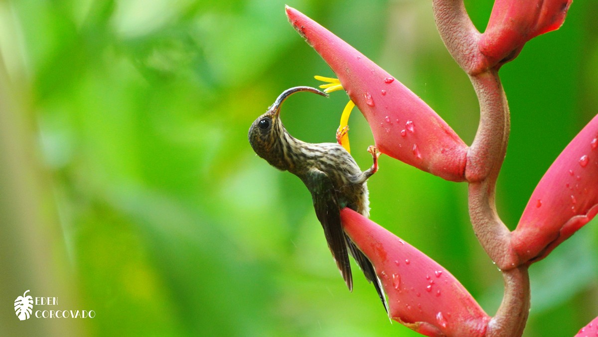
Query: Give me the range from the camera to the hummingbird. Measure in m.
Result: 0.424 metres
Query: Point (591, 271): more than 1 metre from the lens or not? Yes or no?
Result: No
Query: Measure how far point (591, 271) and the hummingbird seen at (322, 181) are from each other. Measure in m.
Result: 0.224 metres
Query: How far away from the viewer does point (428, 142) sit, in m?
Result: 0.328 metres
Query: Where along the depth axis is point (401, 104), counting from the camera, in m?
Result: 0.332 metres
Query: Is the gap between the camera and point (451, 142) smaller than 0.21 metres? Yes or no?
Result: No
